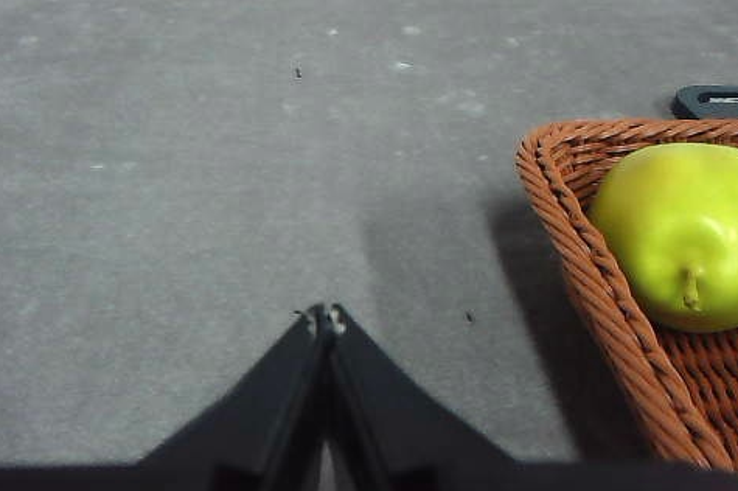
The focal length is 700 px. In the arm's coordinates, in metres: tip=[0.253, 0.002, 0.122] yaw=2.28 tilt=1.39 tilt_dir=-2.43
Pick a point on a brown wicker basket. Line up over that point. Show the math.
Brown wicker basket: at (594, 263)
Going straight down, the gripper lands: below the picture
Error right in the picture: about 0.088 m
Error up in the picture: about 0.085 m
Picture right, in the arm's axes = (cos(yaw), sin(yaw)) = (cos(2.28), sin(2.28)) = (-0.651, 0.759)
Picture up, in the arm's axes = (-sin(yaw), cos(yaw)) = (-0.759, -0.651)
Move = error right * picture right + error up * picture up = 0.088 * (-0.651, 0.759) + 0.085 * (-0.759, -0.651) = (-0.122, 0.011) m
Target = tip + move = (0.253, 0.002) + (-0.122, 0.011) = (0.131, 0.013) m
Length of the move = sqrt((-0.122)^2 + 0.011^2) = 0.122 m
Lined up to begin with (within 0.02 m)? 0.122 >= 0.02, so no
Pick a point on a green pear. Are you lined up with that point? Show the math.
Green pear: at (701, 232)
Going straight down, the gripper lands: below the picture
Error right in the picture: about 0.123 m
Error up in the picture: about 0.093 m
Picture right, in the arm's axes = (cos(yaw), sin(yaw)) = (cos(2.28), sin(2.28)) = (-0.651, 0.759)
Picture up, in the arm's axes = (-sin(yaw), cos(yaw)) = (-0.759, -0.651)
Move = error right * picture right + error up * picture up = 0.123 * (-0.651, 0.759) + 0.093 * (-0.759, -0.651) = (-0.151, 0.033) m
Target = tip + move = (0.253, 0.002) + (-0.151, 0.033) = (0.102, 0.035) m
Length of the move = sqrt((-0.151)^2 + 0.033^2) = 0.155 m
Lined up (within 0.02 m)? 0.155 >= 0.02, so no
